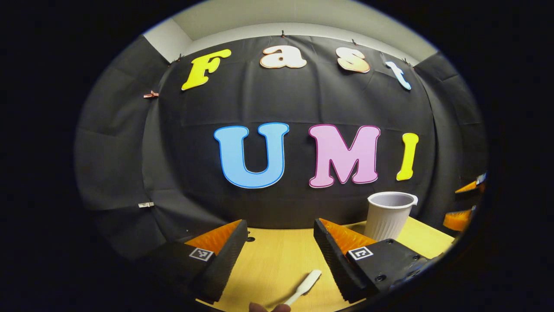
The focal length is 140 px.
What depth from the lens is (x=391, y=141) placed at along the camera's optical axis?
554 mm

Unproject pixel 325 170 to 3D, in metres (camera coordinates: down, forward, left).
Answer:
(0.049, 0.578, -0.212)

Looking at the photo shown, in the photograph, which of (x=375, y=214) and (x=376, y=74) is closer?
(x=375, y=214)

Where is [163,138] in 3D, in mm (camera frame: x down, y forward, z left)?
(-132, 564, 624)

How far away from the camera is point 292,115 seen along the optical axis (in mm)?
570

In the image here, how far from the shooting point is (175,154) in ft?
1.928

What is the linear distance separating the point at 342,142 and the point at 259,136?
1.204ft

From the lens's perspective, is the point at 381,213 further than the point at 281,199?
No

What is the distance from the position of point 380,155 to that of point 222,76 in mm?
941

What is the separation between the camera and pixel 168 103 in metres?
0.567

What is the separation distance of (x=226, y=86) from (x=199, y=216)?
0.771m

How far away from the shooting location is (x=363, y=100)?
21.23 inches

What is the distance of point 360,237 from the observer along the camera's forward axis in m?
0.084

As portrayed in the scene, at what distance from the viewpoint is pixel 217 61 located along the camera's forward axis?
56.0 cm

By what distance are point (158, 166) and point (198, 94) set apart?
0.479 metres

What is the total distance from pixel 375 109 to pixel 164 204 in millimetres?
1202

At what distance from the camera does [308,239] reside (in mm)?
568

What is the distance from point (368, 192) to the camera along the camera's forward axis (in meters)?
0.590

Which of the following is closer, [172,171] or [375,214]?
[375,214]

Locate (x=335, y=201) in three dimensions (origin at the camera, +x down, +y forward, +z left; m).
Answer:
(0.230, 0.606, -0.283)

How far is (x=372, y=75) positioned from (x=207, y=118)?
960mm
